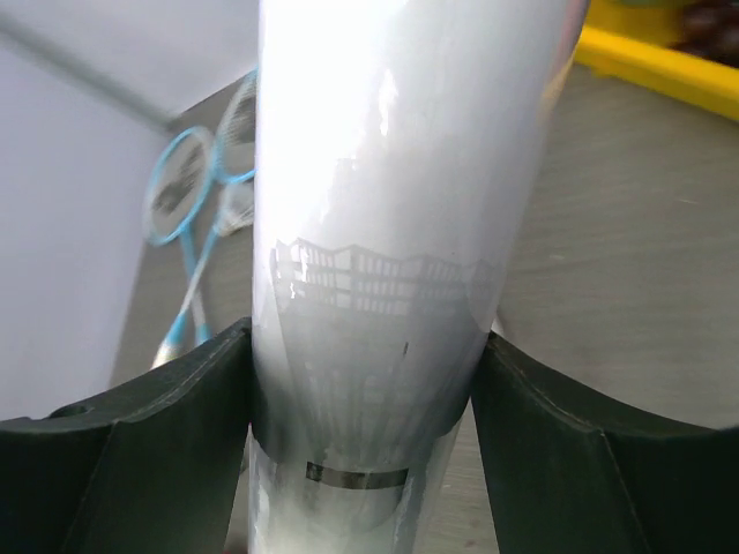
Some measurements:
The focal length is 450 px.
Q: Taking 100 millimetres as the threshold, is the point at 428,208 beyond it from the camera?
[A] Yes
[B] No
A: [B]
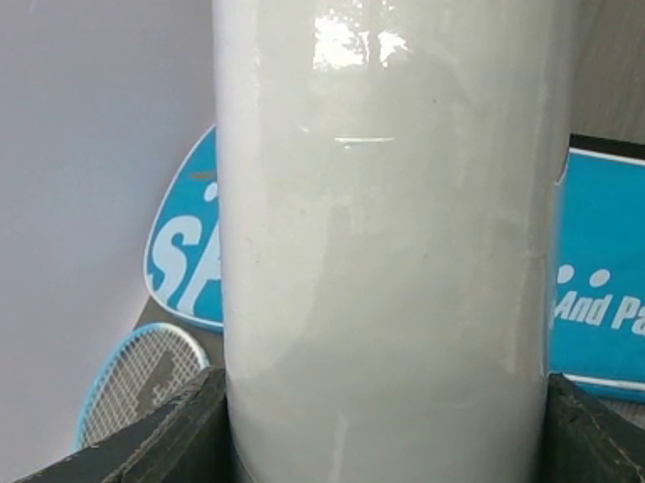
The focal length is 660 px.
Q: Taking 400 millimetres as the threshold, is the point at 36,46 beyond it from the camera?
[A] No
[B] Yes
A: [B]
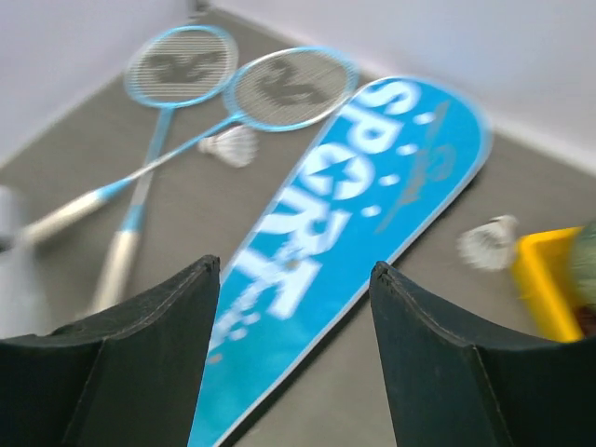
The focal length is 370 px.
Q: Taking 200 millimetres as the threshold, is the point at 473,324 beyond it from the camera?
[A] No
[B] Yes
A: [A]
